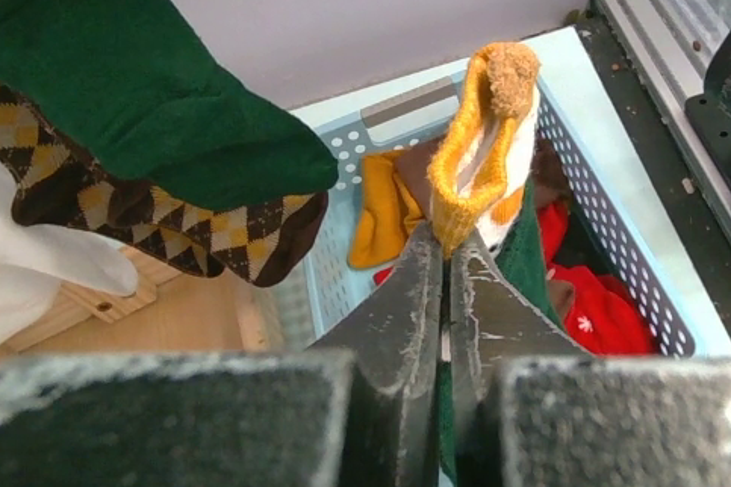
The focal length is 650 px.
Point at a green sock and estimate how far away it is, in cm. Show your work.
Location: (85, 38)
Edge pixels: (91, 152), (198, 41)
Size in pixels = sqrt((198 - 91)**2 + (152 - 41)**2) = 154 px
True size ~ 6.3 cm
Distance = focal length * true size / size in pixels = 650 * 6.3 / 154 = 26.6 cm
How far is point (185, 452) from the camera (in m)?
0.031
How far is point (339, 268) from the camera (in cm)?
51.1
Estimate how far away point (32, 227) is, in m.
0.375
